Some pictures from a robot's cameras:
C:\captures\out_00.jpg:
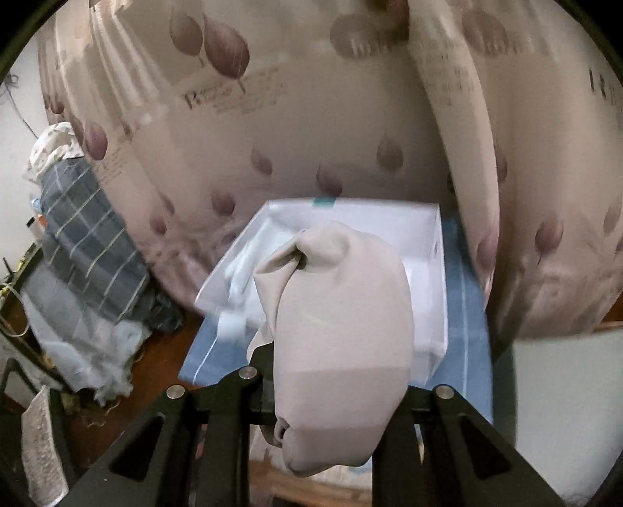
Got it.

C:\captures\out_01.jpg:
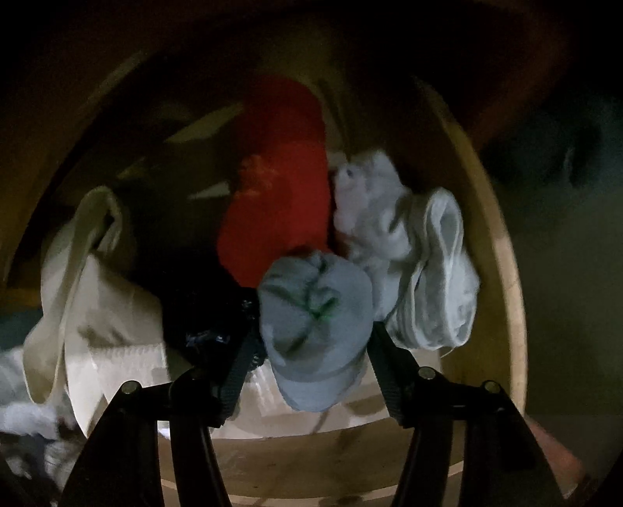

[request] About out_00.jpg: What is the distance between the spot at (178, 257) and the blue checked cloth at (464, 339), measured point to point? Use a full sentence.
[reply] The real-world distance between the spot at (178, 257) and the blue checked cloth at (464, 339) is approximately 82.2 cm.
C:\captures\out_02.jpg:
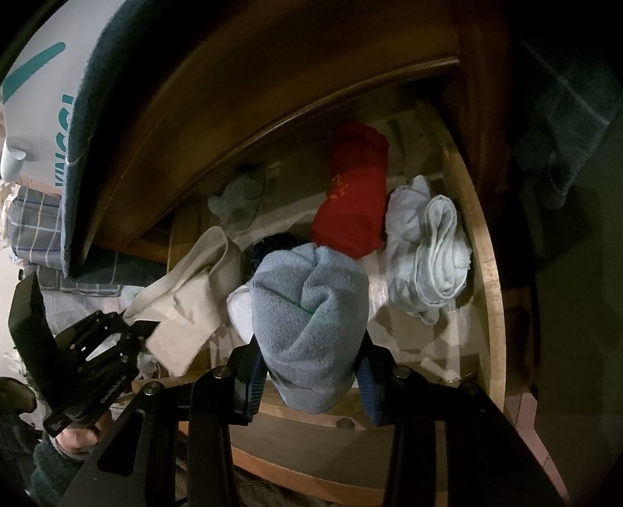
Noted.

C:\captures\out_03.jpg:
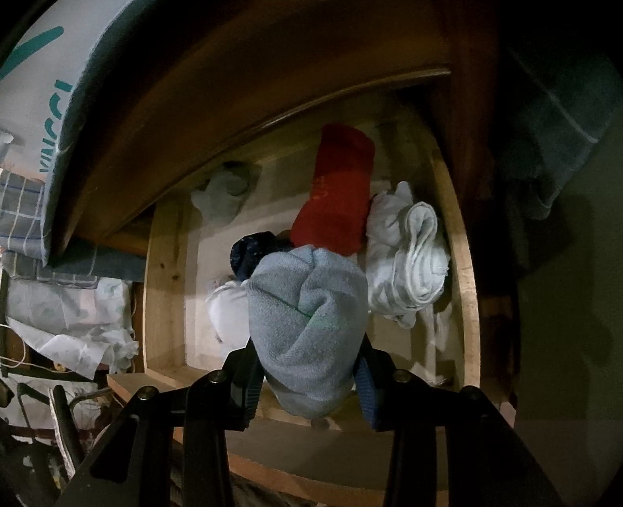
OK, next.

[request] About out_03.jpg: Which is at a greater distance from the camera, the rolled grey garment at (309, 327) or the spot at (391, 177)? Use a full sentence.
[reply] Between the rolled grey garment at (309, 327) and the spot at (391, 177), the greater distance from the camera belongs to the spot at (391, 177).
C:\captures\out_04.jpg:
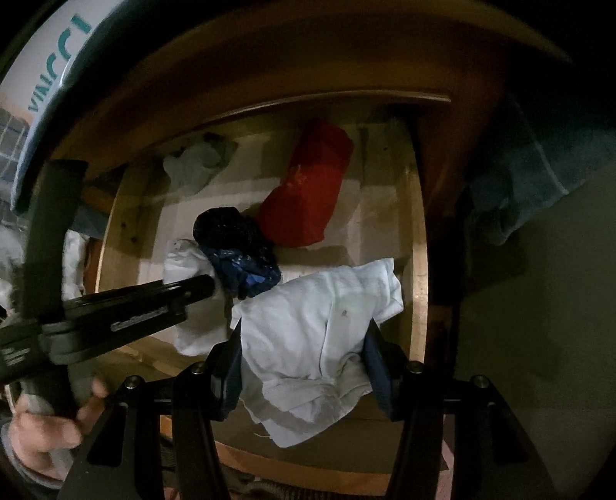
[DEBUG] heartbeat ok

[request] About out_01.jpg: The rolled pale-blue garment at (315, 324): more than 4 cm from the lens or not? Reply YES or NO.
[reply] YES
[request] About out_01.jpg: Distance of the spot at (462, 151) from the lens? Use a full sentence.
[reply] The spot at (462, 151) has a depth from the camera of 8.1 cm.
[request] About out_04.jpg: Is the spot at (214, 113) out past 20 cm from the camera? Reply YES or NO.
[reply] NO
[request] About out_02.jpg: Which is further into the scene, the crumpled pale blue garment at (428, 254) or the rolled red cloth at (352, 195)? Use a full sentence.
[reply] Checking the crumpled pale blue garment at (428, 254) against the rolled red cloth at (352, 195), the farther from the camera turns out to be the rolled red cloth.
